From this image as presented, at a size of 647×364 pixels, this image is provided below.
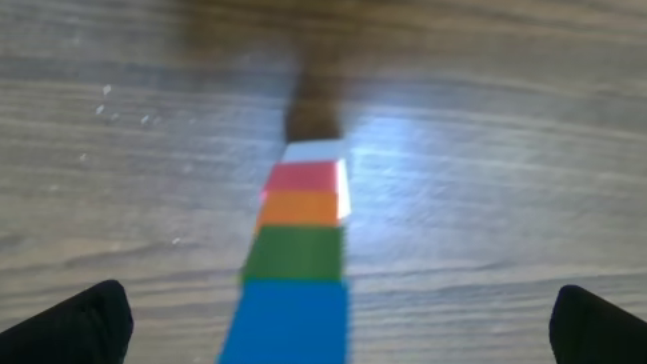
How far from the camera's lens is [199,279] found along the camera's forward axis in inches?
9.46

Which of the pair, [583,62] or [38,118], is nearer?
[583,62]

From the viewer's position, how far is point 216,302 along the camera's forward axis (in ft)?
0.807

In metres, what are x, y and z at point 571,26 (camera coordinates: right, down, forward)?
(0.103, -0.065, 0.176)

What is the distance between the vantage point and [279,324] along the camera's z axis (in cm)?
10.7

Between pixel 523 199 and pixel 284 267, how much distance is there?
0.457ft

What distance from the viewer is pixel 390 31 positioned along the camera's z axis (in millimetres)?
181

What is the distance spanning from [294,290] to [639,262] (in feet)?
0.659

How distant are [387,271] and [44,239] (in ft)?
0.596

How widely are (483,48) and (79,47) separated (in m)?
0.175

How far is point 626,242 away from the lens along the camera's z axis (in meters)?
0.215

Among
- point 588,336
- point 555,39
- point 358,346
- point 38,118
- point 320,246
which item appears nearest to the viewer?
point 588,336

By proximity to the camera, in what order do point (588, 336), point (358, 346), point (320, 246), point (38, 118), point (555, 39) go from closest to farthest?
point (588, 336)
point (320, 246)
point (555, 39)
point (38, 118)
point (358, 346)

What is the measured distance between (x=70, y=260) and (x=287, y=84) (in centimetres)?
15.5

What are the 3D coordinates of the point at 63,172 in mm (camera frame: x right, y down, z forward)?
(-127, -5, 218)

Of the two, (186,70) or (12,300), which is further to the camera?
(12,300)

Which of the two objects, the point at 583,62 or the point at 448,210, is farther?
the point at 448,210

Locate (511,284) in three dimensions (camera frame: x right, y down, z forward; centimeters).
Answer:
(10.0, 5.5, 22.9)

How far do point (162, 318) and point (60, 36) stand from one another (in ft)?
0.509

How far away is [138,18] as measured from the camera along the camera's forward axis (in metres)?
0.186

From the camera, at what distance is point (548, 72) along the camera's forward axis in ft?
0.603

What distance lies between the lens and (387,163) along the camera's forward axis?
0.673ft

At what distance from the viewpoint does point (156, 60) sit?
192 millimetres
